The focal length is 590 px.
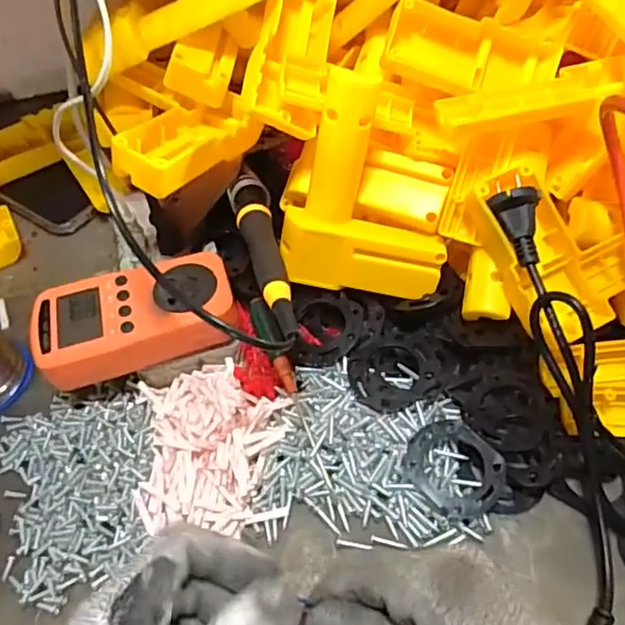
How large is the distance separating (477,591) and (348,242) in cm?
23.5

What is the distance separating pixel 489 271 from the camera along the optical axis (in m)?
0.397

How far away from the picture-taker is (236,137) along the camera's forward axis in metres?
0.408

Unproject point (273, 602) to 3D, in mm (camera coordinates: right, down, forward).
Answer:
(-14, 101, 207)

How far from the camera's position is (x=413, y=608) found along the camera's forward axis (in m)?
0.225

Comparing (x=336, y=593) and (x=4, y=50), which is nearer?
(x=336, y=593)

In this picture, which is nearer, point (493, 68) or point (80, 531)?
point (80, 531)

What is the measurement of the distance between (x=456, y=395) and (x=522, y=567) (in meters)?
0.109

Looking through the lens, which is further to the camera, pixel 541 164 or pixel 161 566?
pixel 541 164

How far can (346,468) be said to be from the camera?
36.5 cm

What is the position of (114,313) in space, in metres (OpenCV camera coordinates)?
(-0.127, 0.001, 0.377)

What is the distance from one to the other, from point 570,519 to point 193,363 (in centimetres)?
25.3

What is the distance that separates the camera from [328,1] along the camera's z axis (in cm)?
41.2

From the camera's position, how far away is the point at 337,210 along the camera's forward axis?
0.400m

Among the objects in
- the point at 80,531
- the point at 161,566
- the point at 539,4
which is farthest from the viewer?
the point at 539,4

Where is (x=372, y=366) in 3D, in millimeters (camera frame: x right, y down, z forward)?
(40, 36, 399)

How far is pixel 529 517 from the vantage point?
1.142ft

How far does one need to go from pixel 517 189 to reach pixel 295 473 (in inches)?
8.82

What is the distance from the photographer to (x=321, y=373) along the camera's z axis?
16.02 inches

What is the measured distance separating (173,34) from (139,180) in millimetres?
113

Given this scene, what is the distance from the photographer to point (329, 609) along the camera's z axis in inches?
9.55

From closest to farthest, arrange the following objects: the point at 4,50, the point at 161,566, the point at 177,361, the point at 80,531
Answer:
the point at 161,566 < the point at 80,531 < the point at 177,361 < the point at 4,50

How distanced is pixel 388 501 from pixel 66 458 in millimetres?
204
